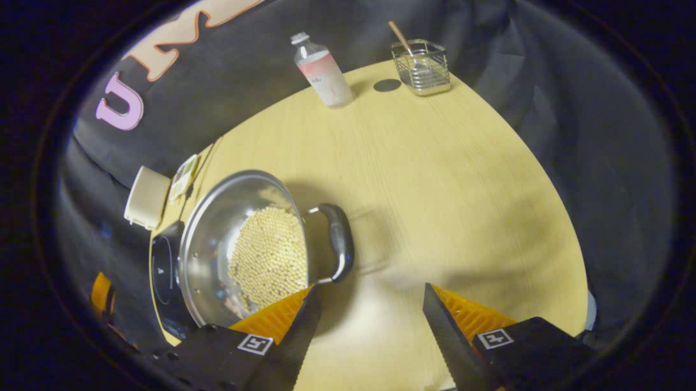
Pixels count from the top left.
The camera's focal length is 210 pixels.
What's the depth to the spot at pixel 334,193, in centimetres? 28cm
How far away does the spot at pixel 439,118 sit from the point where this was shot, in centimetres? 28cm
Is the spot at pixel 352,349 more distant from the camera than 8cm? Yes
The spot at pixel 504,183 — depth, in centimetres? 20cm
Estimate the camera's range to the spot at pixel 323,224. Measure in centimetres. 27cm
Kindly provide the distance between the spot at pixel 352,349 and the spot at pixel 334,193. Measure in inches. 9in
